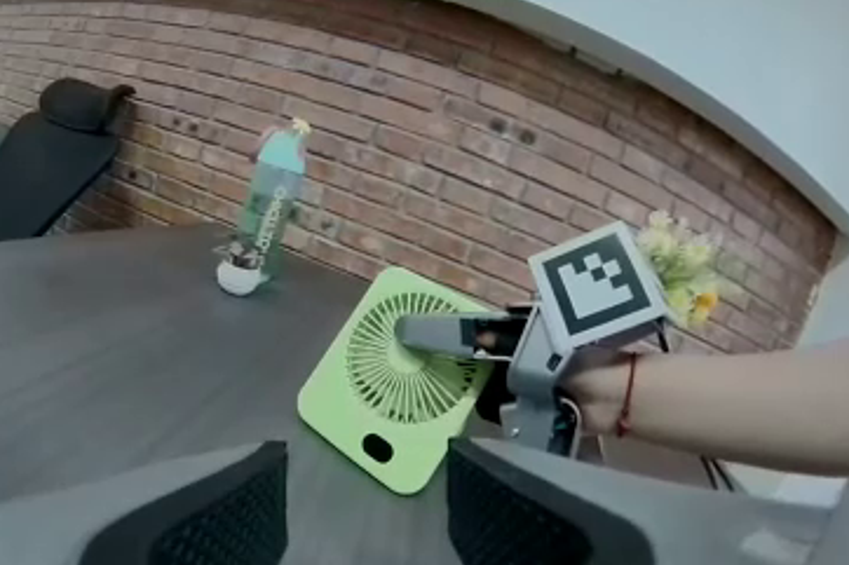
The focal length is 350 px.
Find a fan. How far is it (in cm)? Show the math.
Pixel: (395, 371)
Edges: (337, 332), (467, 416)
Apparent size = √((467 − 337)² + (416 − 332)²) = 155 px
Actual size ≈ 13.6 cm
Depth = focal length × actual size ÷ apparent size = 350 × 13.6 ÷ 155 = 30.7 cm
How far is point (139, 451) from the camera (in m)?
0.200
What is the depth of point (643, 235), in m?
0.419
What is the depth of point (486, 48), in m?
0.722
